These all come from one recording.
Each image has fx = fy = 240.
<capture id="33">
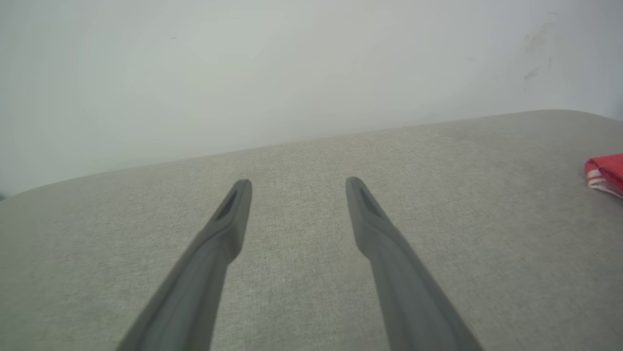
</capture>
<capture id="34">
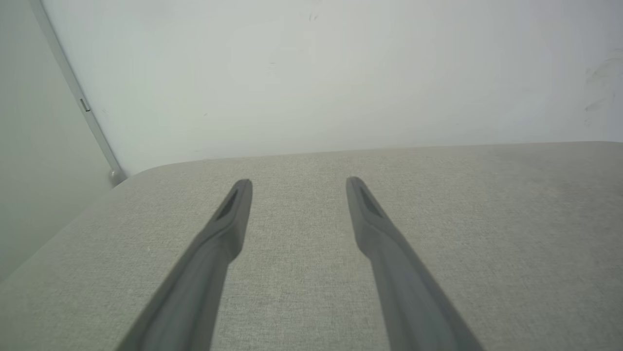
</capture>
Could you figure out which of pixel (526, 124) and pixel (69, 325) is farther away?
pixel (526, 124)
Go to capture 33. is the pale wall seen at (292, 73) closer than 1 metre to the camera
Yep
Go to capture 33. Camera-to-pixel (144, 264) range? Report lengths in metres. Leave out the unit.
0.196
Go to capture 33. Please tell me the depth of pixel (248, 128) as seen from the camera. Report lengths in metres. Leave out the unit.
0.563
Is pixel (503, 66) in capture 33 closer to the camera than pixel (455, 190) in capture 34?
Nope
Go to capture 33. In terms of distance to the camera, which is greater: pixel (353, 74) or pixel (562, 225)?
pixel (353, 74)
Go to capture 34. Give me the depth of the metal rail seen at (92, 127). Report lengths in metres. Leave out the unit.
0.681
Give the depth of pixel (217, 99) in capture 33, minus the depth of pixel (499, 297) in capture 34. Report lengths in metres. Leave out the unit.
0.317
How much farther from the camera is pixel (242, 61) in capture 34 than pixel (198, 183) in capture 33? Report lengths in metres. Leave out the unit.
0.298
